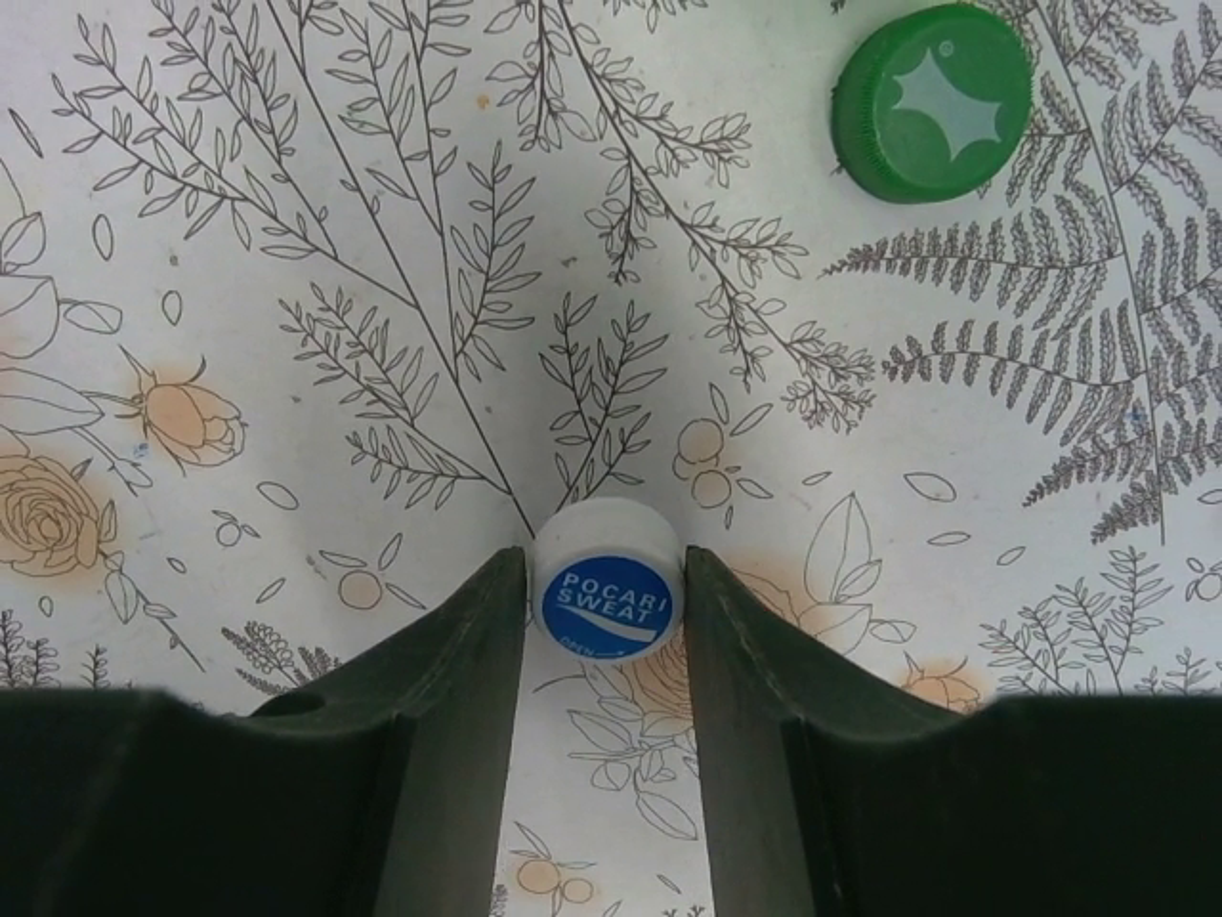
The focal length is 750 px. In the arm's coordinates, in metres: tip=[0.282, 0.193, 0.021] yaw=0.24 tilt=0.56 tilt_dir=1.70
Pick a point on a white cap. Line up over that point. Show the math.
White cap: at (608, 554)
Spot straight below the gripper: (604, 563)
Gap right in the image: about 0.000 m
Gap up in the image: about 0.010 m
Image right, in the arm's axes = (cos(yaw), sin(yaw)) = (cos(0.24), sin(0.24)) = (0.971, 0.238)
Image up, in the arm's axes = (-sin(yaw), cos(yaw)) = (-0.238, 0.971)
Move = gap right * image right + gap up * image up = 0.000 * (0.971, 0.238) + 0.010 * (-0.238, 0.971) = (-0.002, 0.010) m
Goal = tip + move = (0.282, 0.193) + (-0.002, 0.010) = (0.280, 0.203) m
Length of the move = sqrt((-0.002)^2 + 0.010^2) = 0.010 m
Lined up to begin with (within 0.02 m)? 0.010 < 0.02, so yes
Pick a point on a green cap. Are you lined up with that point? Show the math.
Green cap: at (930, 100)
Spot straight below the gripper: (604, 563)
Gap right in the image: about 0.052 m
Gap up in the image: about 0.083 m
Image right, in the arm's axes = (cos(yaw), sin(yaw)) = (cos(0.24), sin(0.24)) = (0.971, 0.238)
Image up, in the arm's axes = (-sin(yaw), cos(yaw)) = (-0.238, 0.971)
Move = gap right * image right + gap up * image up = 0.052 * (0.971, 0.238) + 0.083 * (-0.238, 0.971) = (0.031, 0.093) m
Goal = tip + move = (0.282, 0.193) + (0.031, 0.093) = (0.313, 0.286) m
Length of the move = sqrt(0.031^2 + 0.093^2) = 0.098 m
Lined up (within 0.02 m)? 0.098 >= 0.02, so no
